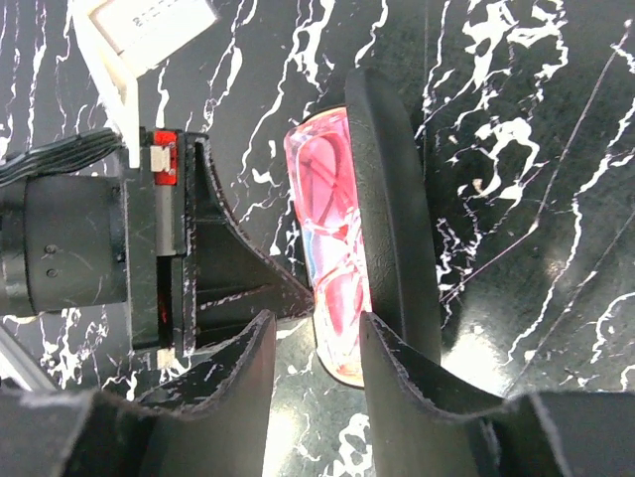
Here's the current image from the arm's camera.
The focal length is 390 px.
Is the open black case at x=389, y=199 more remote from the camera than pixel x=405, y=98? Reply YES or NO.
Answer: NO.
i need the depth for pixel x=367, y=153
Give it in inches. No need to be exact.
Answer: Somewhere near 6 inches.
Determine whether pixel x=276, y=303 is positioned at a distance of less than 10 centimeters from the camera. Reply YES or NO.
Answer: NO.
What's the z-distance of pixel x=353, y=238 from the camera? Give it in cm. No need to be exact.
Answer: 20 centimeters from the camera.
